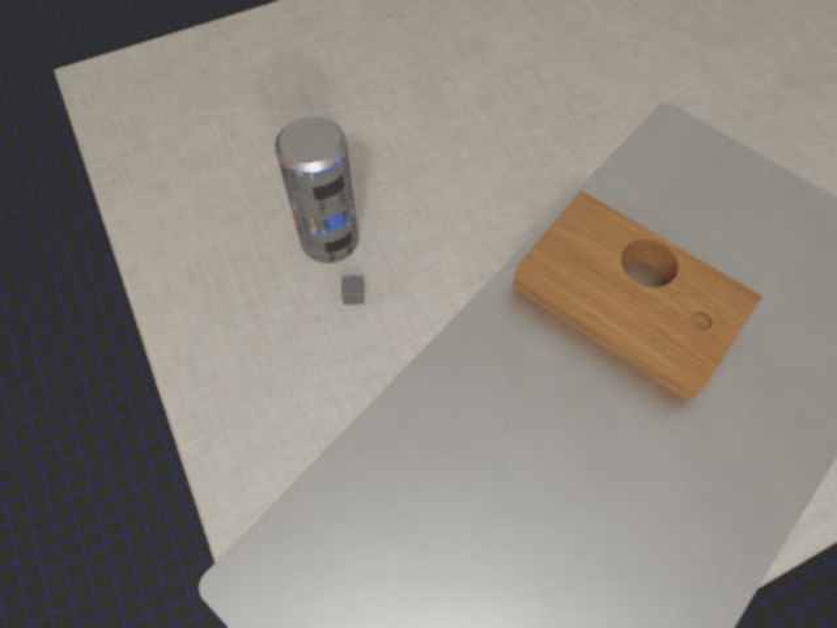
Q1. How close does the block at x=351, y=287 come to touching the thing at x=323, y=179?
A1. roughly 2.4 cm

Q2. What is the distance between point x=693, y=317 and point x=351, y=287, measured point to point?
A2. roughly 28.4 cm

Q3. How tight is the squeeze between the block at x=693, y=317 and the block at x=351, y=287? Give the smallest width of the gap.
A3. roughly 13.0 cm

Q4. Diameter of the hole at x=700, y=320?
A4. roughly 1.7 cm

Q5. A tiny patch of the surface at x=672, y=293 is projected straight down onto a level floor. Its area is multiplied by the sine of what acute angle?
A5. roughly 90°

